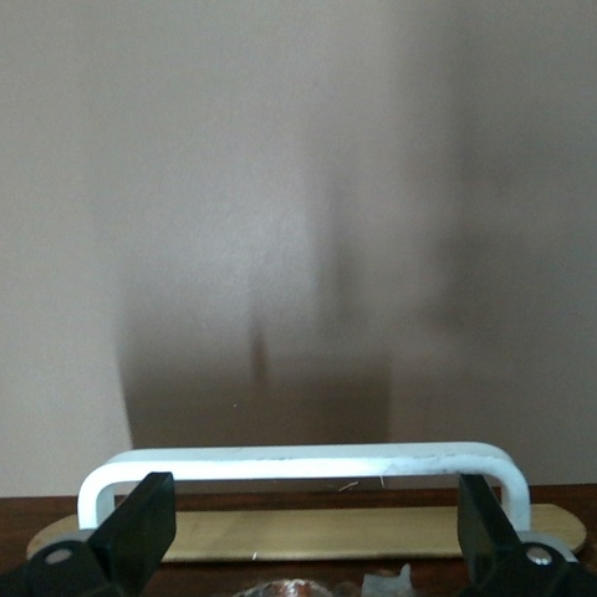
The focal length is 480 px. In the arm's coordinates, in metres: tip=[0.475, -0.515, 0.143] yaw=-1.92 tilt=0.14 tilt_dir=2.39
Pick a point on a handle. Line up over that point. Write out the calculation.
Handle: pixel (307, 465)
Going straight down, the gripper lands at: (321, 467)
Offset right in the picture ~ -0.006 m
Offset up in the picture ~ 0.001 m
Picture right, in the arm's axes = (cos(yaw), sin(yaw)) = (cos(-1.92), sin(-1.92)) = (-0.342, -0.940)
Picture up, in the arm's axes = (-sin(yaw), cos(yaw)) = (0.940, -0.342)
Move = offset right * picture right + offset up * picture up = -0.006 * (-0.342, -0.940) + 0.001 * (0.940, -0.342) = (0.003, 0.005) m
New position = tip + move = (0.475, -0.515) + (0.003, 0.005) = (0.478, -0.510) m
Length of the move = sqrt(0.003**2 + 0.005**2) = 0.006 m
Lined up to begin with (within 0.02 m)? 0.006 < 0.02, so yes
